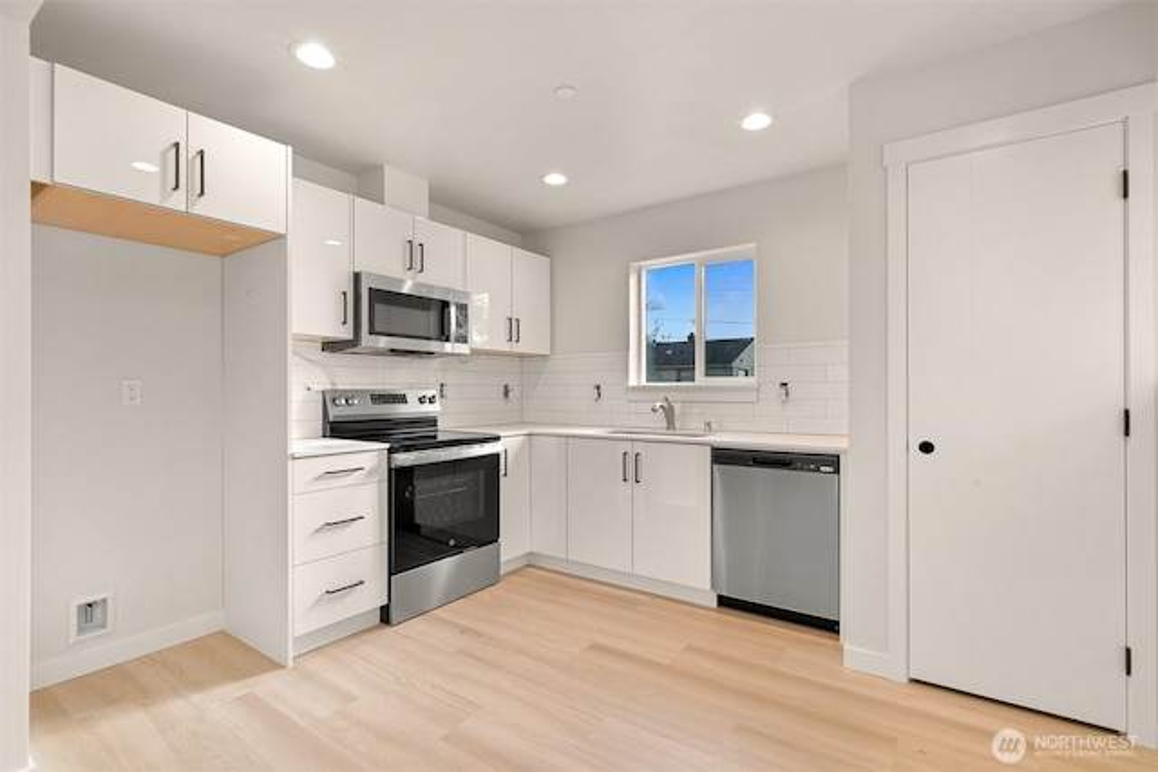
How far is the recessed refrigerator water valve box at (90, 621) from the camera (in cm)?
231.6
